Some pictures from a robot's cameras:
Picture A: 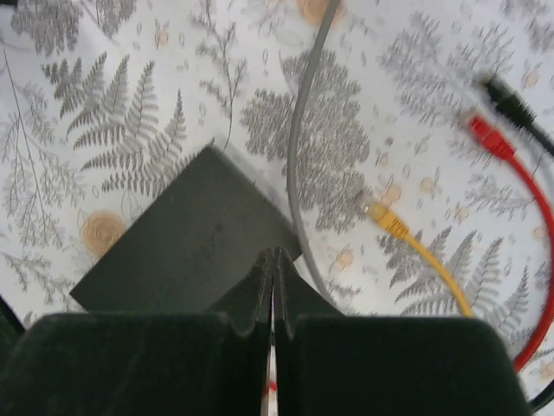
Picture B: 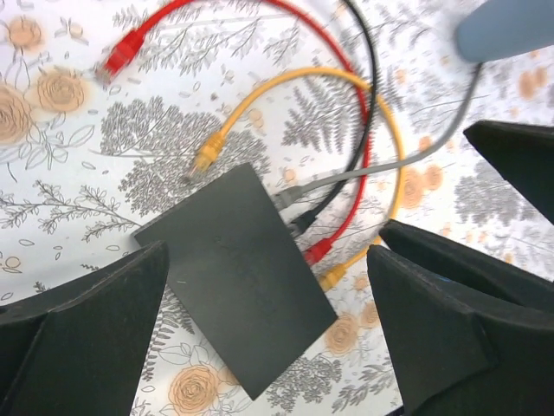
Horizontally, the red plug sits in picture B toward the left.
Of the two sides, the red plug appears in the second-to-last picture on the right.
